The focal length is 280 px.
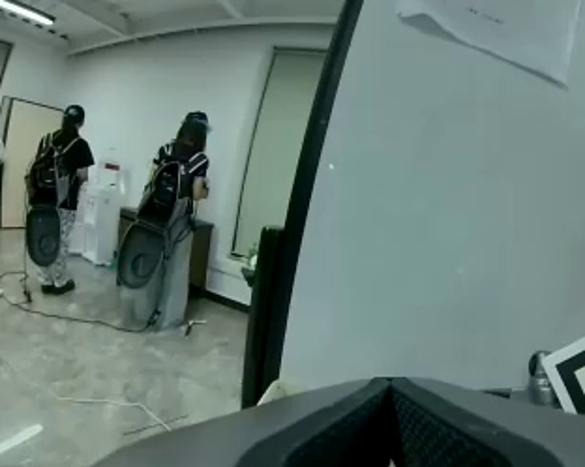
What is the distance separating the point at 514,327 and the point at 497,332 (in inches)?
0.78

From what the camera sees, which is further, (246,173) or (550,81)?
(246,173)

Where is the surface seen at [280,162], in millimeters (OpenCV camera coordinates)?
(-121, -628, 2543)

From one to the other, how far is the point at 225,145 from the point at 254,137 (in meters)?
0.284

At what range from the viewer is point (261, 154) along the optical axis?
8.565 feet

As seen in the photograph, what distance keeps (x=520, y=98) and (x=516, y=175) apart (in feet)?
0.272

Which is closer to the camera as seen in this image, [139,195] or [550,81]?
[550,81]

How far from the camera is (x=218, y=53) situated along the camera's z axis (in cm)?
270.6

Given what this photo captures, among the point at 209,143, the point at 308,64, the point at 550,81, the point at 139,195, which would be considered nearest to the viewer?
the point at 550,81

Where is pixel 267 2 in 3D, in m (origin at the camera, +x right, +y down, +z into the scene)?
(-0.371, -2.129, 2.329)

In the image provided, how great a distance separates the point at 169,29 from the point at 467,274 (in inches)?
150.45

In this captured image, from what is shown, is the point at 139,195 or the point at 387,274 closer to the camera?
the point at 387,274

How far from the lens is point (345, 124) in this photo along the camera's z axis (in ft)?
0.888

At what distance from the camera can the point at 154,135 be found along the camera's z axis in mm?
3018

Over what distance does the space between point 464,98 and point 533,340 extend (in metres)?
0.270

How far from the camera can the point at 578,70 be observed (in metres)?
0.178

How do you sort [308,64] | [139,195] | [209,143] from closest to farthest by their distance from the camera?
[308,64] → [209,143] → [139,195]

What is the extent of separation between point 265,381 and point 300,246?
0.552 feet

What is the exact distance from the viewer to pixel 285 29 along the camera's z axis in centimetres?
243.4

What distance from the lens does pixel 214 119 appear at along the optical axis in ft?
8.992

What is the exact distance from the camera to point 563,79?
0.186 m

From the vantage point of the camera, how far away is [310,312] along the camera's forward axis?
0.979 ft

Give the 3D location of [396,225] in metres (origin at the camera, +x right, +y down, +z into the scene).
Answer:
(0.099, -0.008, 0.261)
